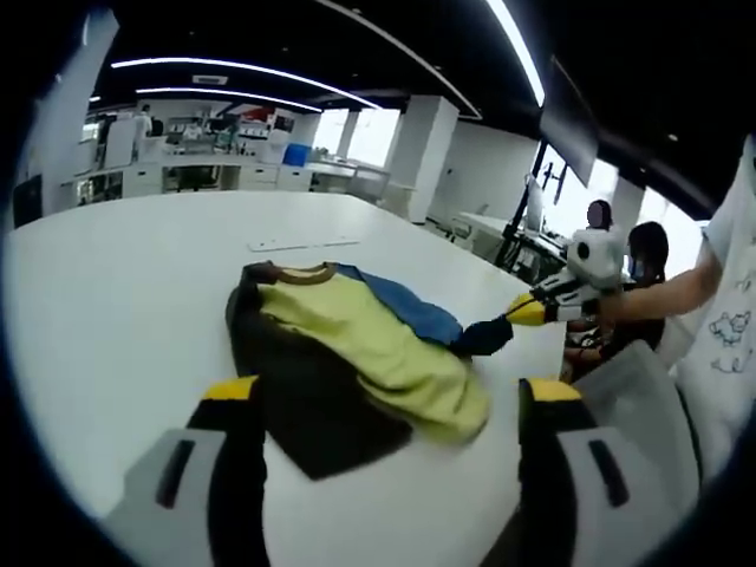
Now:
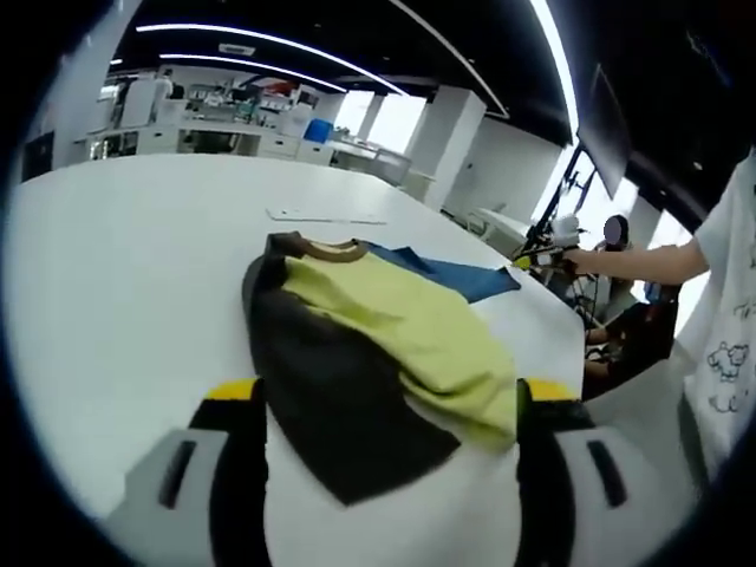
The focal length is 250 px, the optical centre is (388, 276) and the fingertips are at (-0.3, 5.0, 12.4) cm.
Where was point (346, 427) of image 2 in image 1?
[311, 417]
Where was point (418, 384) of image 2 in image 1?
[369, 383]
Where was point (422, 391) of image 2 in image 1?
[373, 389]
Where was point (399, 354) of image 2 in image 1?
[352, 359]
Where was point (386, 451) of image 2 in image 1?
[345, 437]
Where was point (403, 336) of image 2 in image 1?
[358, 344]
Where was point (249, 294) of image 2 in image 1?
[231, 318]
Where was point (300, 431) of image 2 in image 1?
[276, 421]
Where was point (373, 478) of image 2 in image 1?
[335, 459]
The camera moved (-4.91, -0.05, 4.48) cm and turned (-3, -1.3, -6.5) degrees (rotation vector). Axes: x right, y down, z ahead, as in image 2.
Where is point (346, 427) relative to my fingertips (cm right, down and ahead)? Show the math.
Match in image 1: (311, 417)
Lens distortion: too large to triangulate
Depth by eye ≈ 15.4 cm
Right of the camera ≈ -3.0 cm
Down from the camera ≈ 10.8 cm
From the fingertips = (right, down, depth) - fingertips = (-3.0, 10.8, 15.4) - (-0.3, 5.0, 12.4) = (-2.7, 5.8, 3.0) cm
Between the fingers? no
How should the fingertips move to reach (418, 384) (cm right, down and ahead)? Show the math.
Match in image 1: (369, 383)
Lens distortion: too large to triangulate
Depth by eye ≈ 20.1 cm
Right of the camera ≈ 2.6 cm
Down from the camera ≈ 9.3 cm
From the fingertips = (right, down, depth) - fingertips = (2.6, 9.3, 20.1) - (-0.3, 5.0, 12.4) = (2.9, 4.3, 7.7) cm
Between the fingers? no
